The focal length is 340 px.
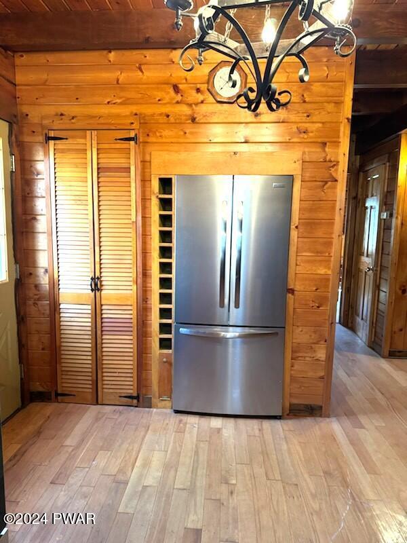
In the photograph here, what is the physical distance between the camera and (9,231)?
2559 millimetres

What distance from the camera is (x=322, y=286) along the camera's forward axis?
2547 mm

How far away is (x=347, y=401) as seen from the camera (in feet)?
9.55

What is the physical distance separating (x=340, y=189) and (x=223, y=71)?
3.78 feet

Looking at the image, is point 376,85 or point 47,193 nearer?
point 47,193

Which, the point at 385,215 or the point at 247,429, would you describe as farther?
the point at 385,215

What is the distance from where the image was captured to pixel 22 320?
8.93 feet

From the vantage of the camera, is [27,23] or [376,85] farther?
[376,85]

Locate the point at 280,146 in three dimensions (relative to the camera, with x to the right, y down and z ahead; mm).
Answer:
(561, -907, 2459)

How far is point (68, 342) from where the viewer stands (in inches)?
108

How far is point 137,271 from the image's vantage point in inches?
104

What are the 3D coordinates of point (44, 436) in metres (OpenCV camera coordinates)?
(-1.12, 1.16, 2.38)

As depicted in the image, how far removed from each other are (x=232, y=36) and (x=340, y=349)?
12.4 ft

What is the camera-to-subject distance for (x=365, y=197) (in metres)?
4.67

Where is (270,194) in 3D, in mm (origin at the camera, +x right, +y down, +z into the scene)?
(478, -551, 2414)

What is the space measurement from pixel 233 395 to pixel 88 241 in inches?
64.1

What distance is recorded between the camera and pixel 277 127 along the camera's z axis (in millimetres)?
2443

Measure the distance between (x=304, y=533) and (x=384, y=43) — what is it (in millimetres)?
2991

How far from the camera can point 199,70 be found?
244cm

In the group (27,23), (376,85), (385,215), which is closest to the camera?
(27,23)

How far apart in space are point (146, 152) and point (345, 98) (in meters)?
1.47

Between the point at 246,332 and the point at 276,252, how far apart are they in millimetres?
635

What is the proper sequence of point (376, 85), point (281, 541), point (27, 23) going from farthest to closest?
point (376, 85) > point (27, 23) > point (281, 541)
